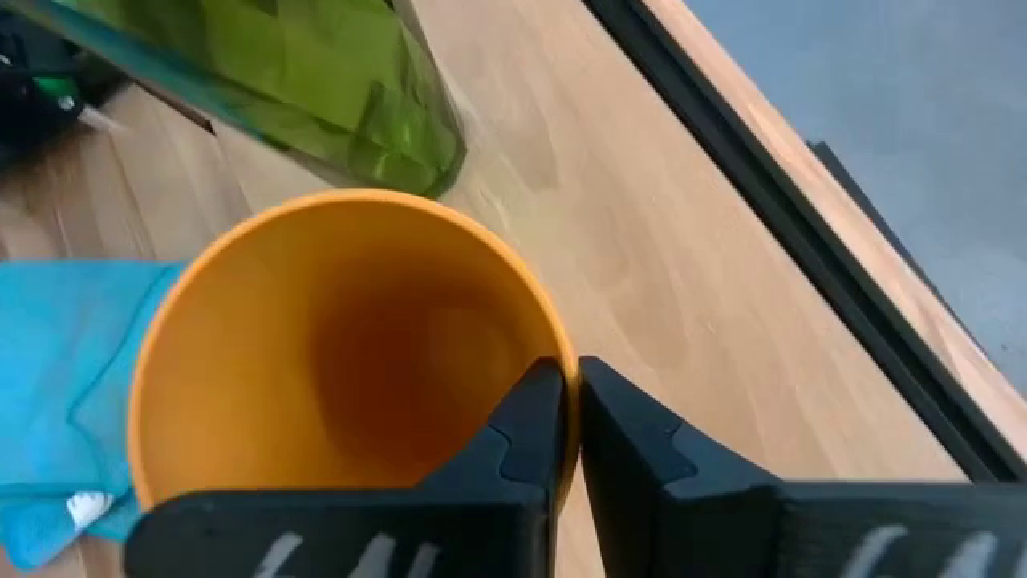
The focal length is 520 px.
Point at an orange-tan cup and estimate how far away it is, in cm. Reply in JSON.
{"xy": [355, 323], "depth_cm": 13.7}
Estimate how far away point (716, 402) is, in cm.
20.0
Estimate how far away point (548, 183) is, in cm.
23.4
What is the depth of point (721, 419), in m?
0.198
